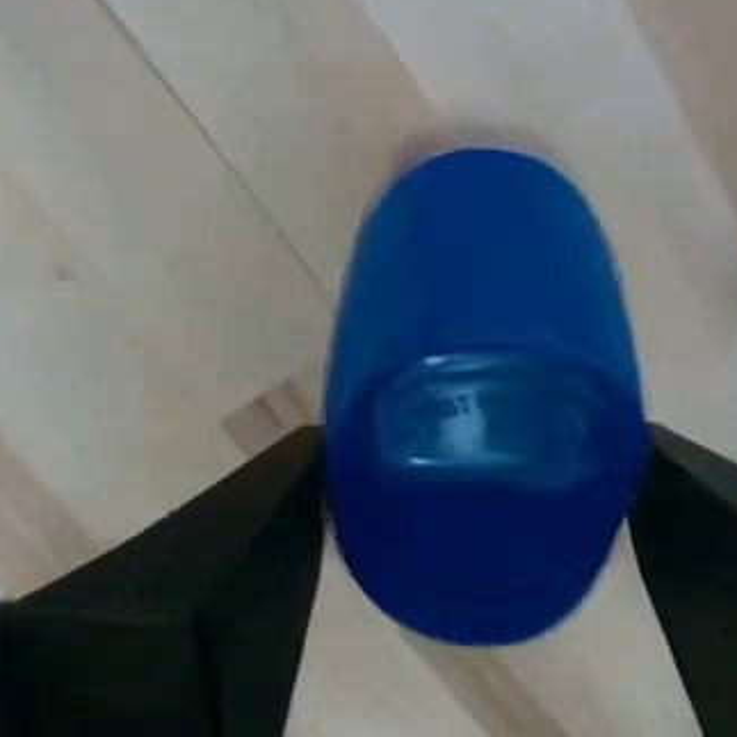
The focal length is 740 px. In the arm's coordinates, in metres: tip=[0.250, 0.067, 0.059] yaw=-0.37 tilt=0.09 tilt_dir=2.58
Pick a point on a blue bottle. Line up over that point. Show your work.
Blue bottle: pixel (480, 398)
Spot straight below the gripper: (486, 454)
Offset right in the image ≈ -0.001 m
Offset up in the image ≈ 0.019 m
Image right, in the arm's axes = (cos(yaw), sin(yaw)) = (cos(-0.37), sin(-0.37)) = (0.932, -0.362)
Image up, in the arm's axes = (-sin(yaw), cos(yaw)) = (0.362, 0.932)
Move = offset right * image right + offset up * image up = -0.001 * (0.932, -0.362) + 0.019 * (0.362, 0.932) = (0.006, 0.018) m
New position = tip + move = (0.250, 0.067) + (0.006, 0.018) = (0.256, 0.085) m
Distance to move = sqrt(0.006^2 + 0.018^2) = 0.019 m
Lined up before moving (within 0.02 m)? 0.019 < 0.02, so yes
